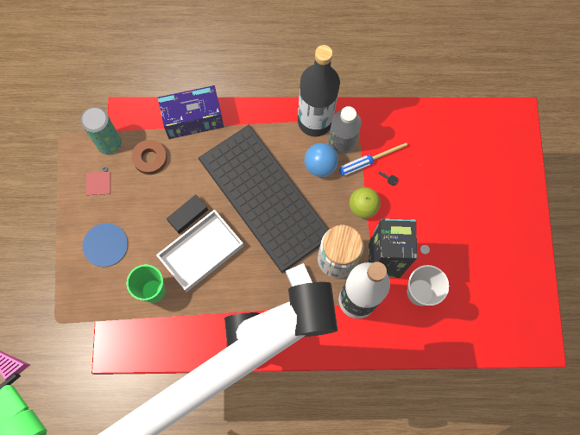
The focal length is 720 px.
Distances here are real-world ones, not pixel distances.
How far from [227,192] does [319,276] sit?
25.7 centimetres

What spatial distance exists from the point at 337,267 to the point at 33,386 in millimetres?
1116

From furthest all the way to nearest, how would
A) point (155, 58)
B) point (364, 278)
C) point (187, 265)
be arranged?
1. point (155, 58)
2. point (187, 265)
3. point (364, 278)

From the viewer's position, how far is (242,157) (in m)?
1.516

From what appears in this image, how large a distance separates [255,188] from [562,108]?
1.265m

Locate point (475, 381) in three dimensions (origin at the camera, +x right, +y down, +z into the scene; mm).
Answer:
(530, 471, 2060)

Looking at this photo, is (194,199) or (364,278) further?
(194,199)

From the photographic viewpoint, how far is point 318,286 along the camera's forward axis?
3.367 ft

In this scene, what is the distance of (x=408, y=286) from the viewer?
4.537 feet

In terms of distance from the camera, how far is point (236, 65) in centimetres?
231.1

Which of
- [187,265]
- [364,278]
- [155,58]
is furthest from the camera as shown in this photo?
[155,58]

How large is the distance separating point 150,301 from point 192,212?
0.198m

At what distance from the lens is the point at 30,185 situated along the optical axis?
219.3 cm

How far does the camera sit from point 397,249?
4.235 ft

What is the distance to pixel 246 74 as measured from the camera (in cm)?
230.3

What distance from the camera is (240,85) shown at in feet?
7.521

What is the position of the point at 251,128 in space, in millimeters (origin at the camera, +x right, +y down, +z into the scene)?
(-82, -190, 1539)

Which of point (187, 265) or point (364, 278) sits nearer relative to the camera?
point (364, 278)

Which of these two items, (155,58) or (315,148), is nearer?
(315,148)

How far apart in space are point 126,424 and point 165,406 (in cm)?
6.6

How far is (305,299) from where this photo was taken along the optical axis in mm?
1022

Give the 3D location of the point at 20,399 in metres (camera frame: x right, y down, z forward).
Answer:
(-0.414, 0.279, 1.118)

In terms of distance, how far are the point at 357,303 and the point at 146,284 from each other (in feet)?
1.454
